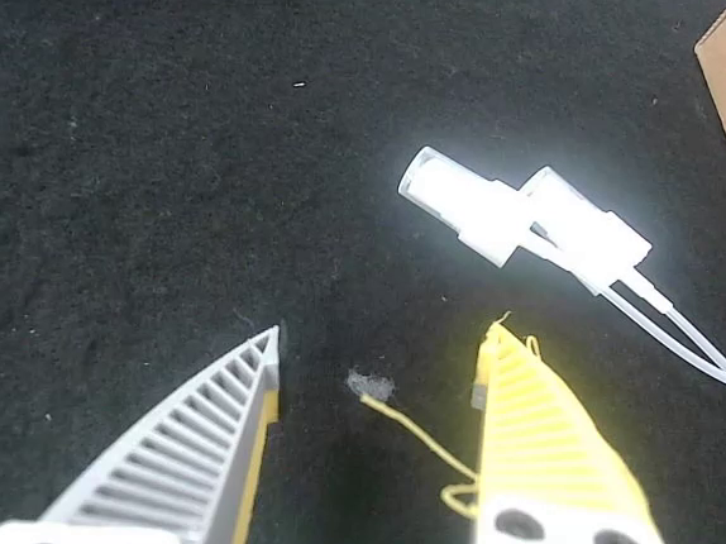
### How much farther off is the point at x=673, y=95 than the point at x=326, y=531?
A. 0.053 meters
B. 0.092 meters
B.

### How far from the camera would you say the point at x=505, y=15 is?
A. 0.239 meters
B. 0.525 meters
A.

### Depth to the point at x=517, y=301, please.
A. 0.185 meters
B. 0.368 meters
A.

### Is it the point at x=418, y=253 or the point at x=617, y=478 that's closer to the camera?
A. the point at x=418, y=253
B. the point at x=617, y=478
B.

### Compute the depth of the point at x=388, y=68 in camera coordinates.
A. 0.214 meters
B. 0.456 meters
A.

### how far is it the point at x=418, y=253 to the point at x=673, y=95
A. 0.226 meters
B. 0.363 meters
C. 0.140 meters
C.

